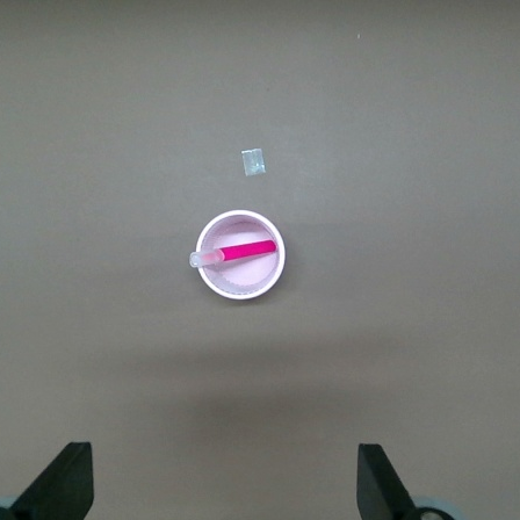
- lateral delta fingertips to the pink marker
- left: 42 millimetres
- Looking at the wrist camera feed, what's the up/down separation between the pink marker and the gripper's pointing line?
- up: 62 millimetres
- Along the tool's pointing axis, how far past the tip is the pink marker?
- 296 millimetres
